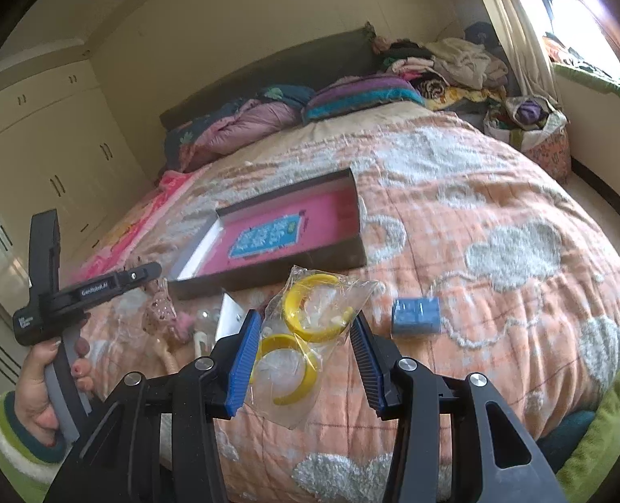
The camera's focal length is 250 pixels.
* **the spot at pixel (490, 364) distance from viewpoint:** 15 cm
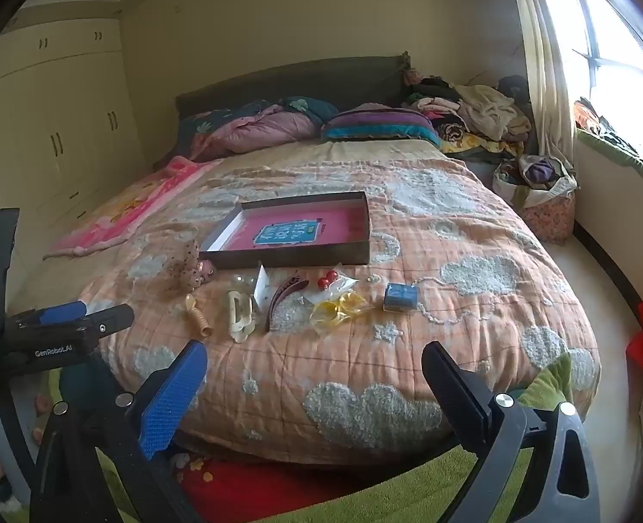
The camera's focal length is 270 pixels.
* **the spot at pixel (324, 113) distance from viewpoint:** 139 cm
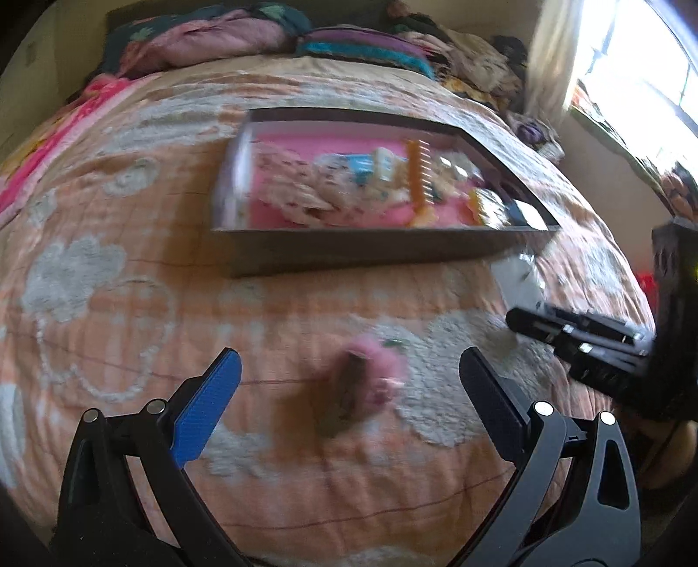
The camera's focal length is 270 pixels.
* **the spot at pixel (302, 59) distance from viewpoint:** 74 cm
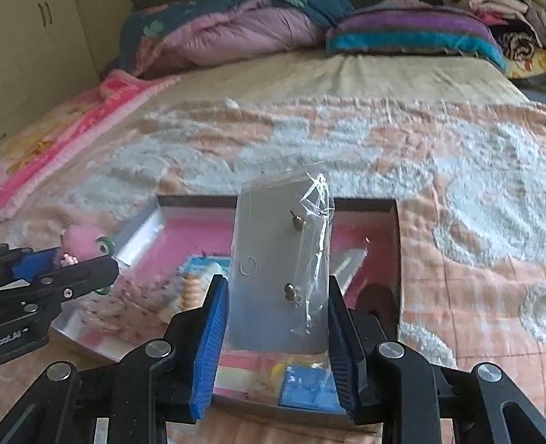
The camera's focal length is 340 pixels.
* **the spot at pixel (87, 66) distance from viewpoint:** 238 cm
